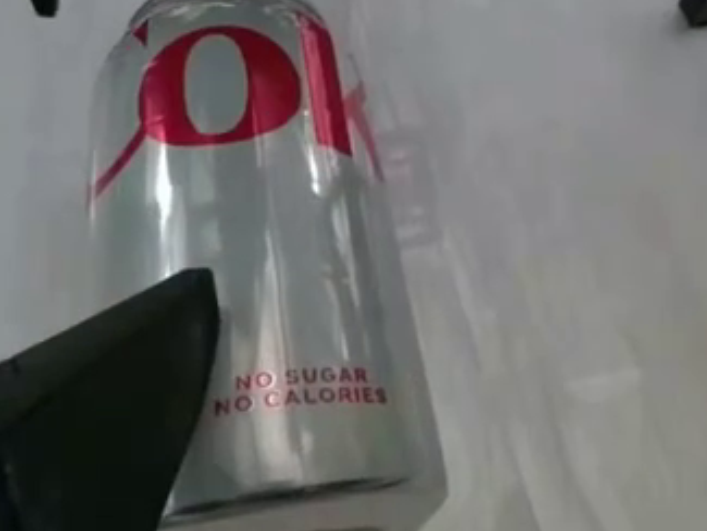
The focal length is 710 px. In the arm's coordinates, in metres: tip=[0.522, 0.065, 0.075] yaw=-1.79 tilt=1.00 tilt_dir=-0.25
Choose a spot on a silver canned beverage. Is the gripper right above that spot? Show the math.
Silver canned beverage: at (231, 140)
Spot straight below the gripper: (434, 451)
Error right in the picture: about -0.041 m
Error up in the picture: about 0.028 m
Picture right, in the arm's axes = (cos(yaw), sin(yaw)) = (cos(-1.79), sin(-1.79)) = (-0.217, -0.976)
Picture up, in the arm's axes = (-sin(yaw), cos(yaw)) = (0.976, -0.217)
Move = error right * picture right + error up * picture up = -0.041 * (-0.217, -0.976) + 0.028 * (0.976, -0.217) = (0.036, 0.034) m
Goal = tip + move = (0.522, 0.065) + (0.036, 0.034) = (0.558, 0.099) m
Length of the move = sqrt(0.036^2 + 0.034^2) = 0.050 m
Lined up (within 0.02 m)? 0.050 >= 0.02, so no
